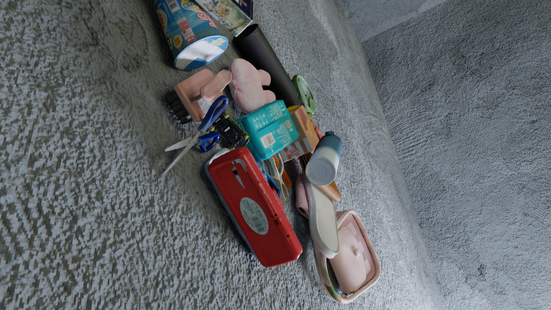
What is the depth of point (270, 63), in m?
0.92
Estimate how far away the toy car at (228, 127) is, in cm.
69.2
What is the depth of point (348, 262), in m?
0.89
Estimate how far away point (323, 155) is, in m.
0.87
